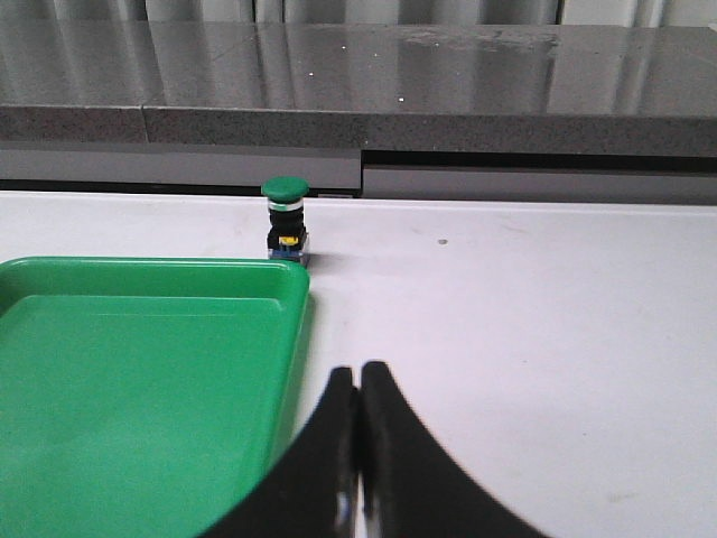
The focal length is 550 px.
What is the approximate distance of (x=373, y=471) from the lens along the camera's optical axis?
83 millimetres

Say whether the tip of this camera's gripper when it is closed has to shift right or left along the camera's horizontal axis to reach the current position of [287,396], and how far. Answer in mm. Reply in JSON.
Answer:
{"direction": "left", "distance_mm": 48}

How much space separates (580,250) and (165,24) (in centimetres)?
94.4

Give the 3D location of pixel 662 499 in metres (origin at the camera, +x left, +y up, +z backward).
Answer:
(-0.154, -0.124, -0.284)

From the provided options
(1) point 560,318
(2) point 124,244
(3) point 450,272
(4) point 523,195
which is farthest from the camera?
(4) point 523,195

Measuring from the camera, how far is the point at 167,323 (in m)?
0.414

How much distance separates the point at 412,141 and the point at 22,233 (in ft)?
1.303

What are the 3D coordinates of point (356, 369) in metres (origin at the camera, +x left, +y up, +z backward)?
(0.004, -0.075, -0.369)

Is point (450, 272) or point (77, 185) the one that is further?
point (77, 185)

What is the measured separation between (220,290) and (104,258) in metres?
0.098

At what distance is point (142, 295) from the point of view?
444 mm

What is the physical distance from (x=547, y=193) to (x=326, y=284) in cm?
27.9

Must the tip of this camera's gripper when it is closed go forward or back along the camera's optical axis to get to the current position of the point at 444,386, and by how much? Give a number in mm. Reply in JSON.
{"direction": "forward", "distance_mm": 238}

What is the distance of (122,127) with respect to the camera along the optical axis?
1.902ft

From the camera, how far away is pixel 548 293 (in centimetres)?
44.5

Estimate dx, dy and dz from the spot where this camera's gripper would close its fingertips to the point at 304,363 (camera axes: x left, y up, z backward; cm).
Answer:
(4.1, -4.1, -25.8)

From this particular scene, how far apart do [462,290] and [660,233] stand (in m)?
0.225

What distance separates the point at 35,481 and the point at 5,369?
11.1 centimetres

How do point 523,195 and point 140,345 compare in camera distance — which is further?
point 523,195

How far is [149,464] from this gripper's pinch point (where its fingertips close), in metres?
0.236

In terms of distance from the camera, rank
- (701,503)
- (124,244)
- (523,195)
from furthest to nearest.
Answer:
(523,195)
(124,244)
(701,503)

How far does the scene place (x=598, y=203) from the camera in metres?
0.590

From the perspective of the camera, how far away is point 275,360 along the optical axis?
350mm

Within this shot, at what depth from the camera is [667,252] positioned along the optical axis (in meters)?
0.498

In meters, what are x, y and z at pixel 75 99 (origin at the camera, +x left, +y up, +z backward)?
(0.313, 0.172, -0.603)

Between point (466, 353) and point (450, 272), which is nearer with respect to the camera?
point (466, 353)

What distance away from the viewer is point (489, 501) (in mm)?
68
